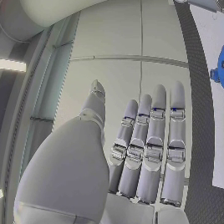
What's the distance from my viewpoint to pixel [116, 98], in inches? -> About 43.6in.
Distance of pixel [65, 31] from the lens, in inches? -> That's 72.5in.
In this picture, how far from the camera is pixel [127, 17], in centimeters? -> The camera is 133.1cm from pixel [127, 17].
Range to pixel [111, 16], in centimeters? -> Pixel [111, 16] sits about 141.4cm away.
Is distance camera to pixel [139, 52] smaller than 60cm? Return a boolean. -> False
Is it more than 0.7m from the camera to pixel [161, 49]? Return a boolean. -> True
